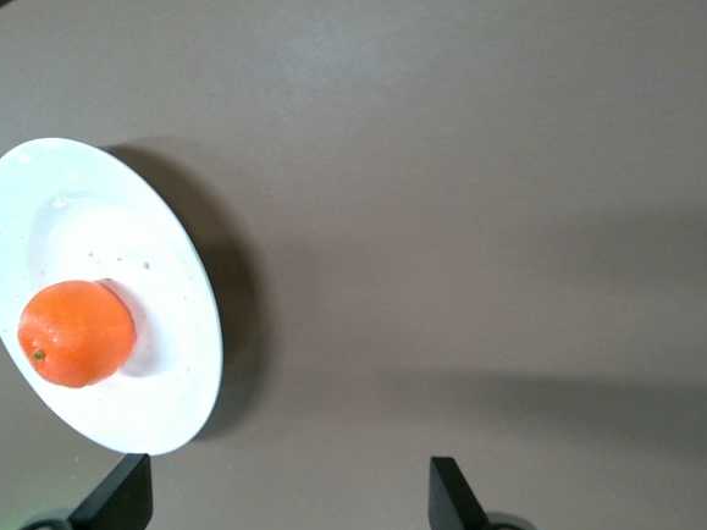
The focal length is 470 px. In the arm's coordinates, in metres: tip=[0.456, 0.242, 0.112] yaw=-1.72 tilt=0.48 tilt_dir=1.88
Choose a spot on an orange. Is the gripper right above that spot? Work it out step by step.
Orange: at (77, 332)
Where the gripper would land: (395, 337)
Error right in the picture ≈ -0.202 m
Error up in the picture ≈ -0.013 m
Picture right, in the arm's axes = (cos(yaw), sin(yaw)) = (cos(-1.72), sin(-1.72)) = (-0.149, -0.989)
Picture up, in the arm's axes = (-sin(yaw), cos(yaw)) = (0.989, -0.149)
Move = error right × picture right + error up × picture up = -0.202 × (-0.149, -0.989) + (-0.013) × (0.989, -0.149) = (0.017, 0.202) m
Goal = tip + move = (0.456, 0.242) + (0.017, 0.202) = (0.473, 0.444) m
Distance to move = √(0.017² + 0.202²) = 0.203 m
Lined up (within 0.02 m)? 0.203 ≥ 0.02, so no
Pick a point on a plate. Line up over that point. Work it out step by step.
Plate: at (66, 206)
Where the gripper would land: (395, 337)
Error right in the picture ≈ -0.240 m
Error up in the picture ≈ 0.063 m
Picture right, in the arm's axes = (cos(yaw), sin(yaw)) = (cos(-1.72), sin(-1.72)) = (-0.149, -0.989)
Picture up, in the arm's axes = (-sin(yaw), cos(yaw)) = (0.989, -0.149)
Move = error right × picture right + error up × picture up = -0.240 × (-0.149, -0.989) + 0.063 × (0.989, -0.149) = (0.098, 0.228) m
Goal = tip + move = (0.456, 0.242) + (0.098, 0.228) = (0.554, 0.470) m
Distance to move = √(0.098² + 0.228²) = 0.248 m
Lined up already (within 0.02 m)? 0.248 ≥ 0.02, so no
